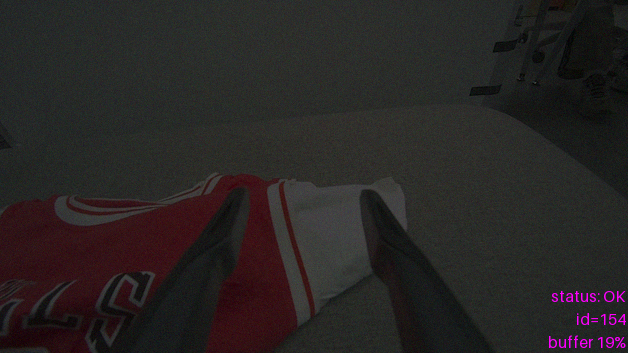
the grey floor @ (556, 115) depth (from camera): 1.156m
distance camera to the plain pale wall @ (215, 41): 0.532m
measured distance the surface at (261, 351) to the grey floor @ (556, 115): 1.458m
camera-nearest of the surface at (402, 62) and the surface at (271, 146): the surface at (271, 146)
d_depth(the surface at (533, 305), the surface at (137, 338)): 0.136m
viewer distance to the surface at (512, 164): 0.305m
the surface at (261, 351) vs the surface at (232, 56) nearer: the surface at (261, 351)
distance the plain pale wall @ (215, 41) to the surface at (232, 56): 0.042m
